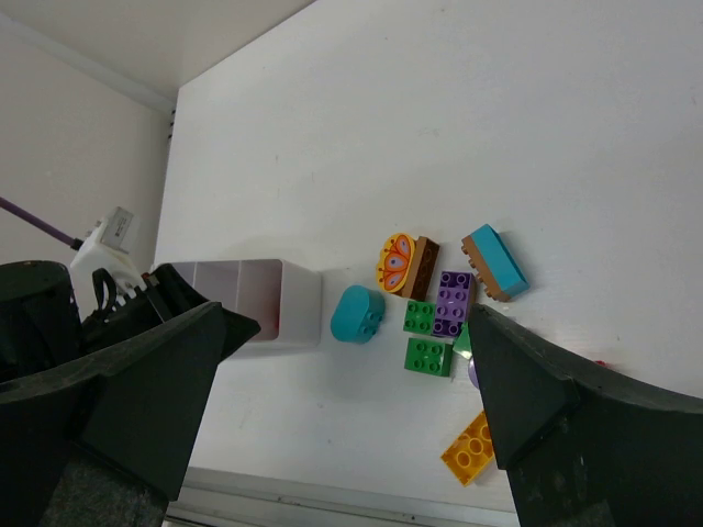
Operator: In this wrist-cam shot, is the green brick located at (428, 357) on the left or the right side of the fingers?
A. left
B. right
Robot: B. right
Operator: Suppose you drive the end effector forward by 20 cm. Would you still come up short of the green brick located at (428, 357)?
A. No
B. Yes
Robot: A. No
